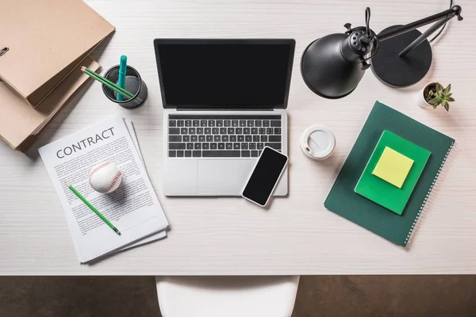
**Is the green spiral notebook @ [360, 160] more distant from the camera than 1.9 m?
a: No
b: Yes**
a

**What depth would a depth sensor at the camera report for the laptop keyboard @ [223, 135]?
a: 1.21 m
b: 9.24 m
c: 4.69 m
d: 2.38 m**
a

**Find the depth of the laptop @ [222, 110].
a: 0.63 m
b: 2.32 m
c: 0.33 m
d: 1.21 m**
d

